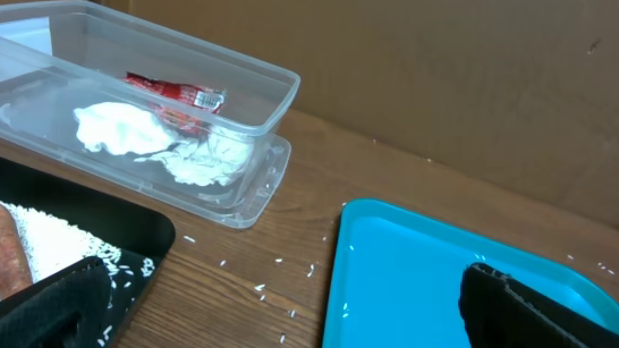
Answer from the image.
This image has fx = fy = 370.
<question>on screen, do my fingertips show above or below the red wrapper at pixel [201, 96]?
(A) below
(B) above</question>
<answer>A</answer>
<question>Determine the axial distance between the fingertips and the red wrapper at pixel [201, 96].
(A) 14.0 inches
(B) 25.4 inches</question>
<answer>A</answer>
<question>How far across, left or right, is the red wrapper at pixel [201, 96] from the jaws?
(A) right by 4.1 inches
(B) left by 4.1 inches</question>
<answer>B</answer>
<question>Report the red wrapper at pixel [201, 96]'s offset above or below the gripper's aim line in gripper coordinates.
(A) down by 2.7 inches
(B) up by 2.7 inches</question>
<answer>A</answer>
